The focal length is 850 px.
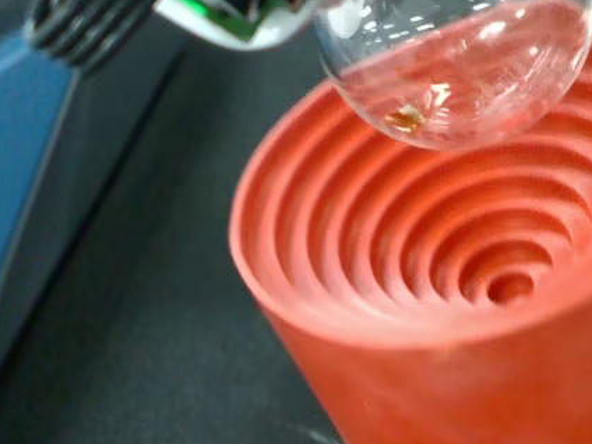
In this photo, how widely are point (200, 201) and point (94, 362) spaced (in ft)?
0.206

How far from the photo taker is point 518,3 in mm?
145

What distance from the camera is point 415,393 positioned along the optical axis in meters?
0.133

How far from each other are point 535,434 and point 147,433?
0.103m

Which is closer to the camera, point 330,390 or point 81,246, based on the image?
point 330,390

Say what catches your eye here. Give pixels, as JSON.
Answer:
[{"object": "ribbed stand", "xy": [520, 292]}]

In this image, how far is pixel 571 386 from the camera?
0.128 metres

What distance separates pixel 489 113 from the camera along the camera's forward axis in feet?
0.490

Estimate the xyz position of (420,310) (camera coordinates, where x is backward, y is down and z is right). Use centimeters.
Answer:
(-15.6, 1.6, 2.3)

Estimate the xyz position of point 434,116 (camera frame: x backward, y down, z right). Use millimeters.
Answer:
(-151, -19, 25)

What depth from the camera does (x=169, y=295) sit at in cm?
24.2

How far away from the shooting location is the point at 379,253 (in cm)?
17.3

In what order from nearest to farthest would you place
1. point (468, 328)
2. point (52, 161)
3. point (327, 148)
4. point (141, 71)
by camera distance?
point (468, 328) → point (327, 148) → point (52, 161) → point (141, 71)

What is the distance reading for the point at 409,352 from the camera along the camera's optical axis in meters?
0.126

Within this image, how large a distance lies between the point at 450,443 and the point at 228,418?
71mm

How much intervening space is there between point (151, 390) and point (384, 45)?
111mm

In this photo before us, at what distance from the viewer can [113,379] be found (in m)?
0.225
